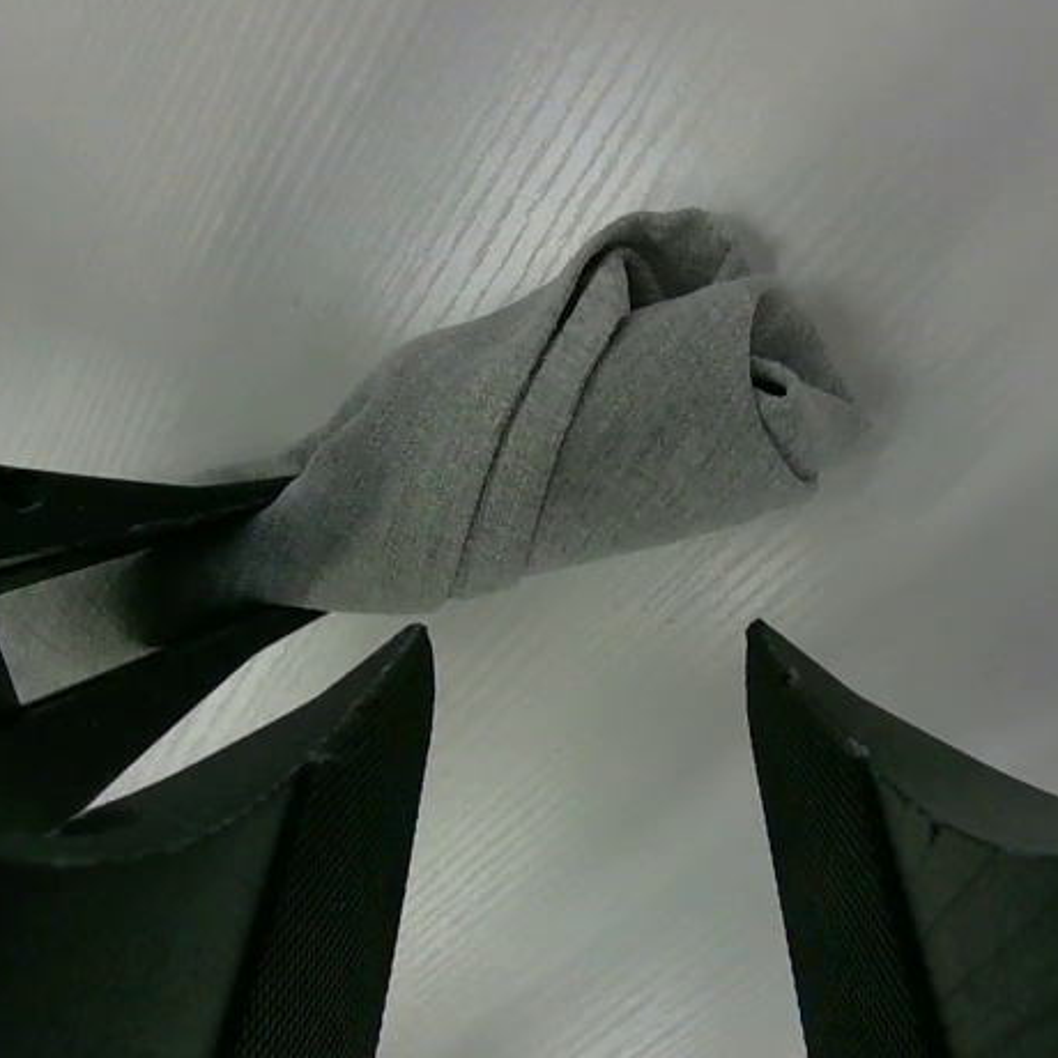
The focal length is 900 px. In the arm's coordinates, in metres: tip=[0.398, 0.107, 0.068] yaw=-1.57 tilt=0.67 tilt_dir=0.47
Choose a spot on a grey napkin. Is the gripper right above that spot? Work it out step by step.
Grey napkin: at (645, 403)
Where the gripper would land: (678, 529)
Error right in the image: about 0.006 m (as if seen from straight overhead; perspective puts the point's pixel left of the landing spot)
Error up in the image: about 0.037 m
Image right, in the arm's axes = (cos(yaw), sin(yaw)) = (cos(-1.57), sin(-1.57)) = (0.001, -1.000)
Image up, in the arm's axes = (-sin(yaw), cos(yaw)) = (1.000, 0.001)
Move = error right * image right + error up * image up = 0.006 * (0.001, -1.000) + 0.037 * (1.000, 0.001) = (0.037, -0.006) m
Goal = tip + move = (0.398, 0.107) + (0.037, -0.006) = (0.435, 0.101) m
Length of the move = sqrt(0.037^2 + (-0.006)^2) = 0.037 m
Lined up (within 0.02 m)? 0.037 >= 0.02, so no
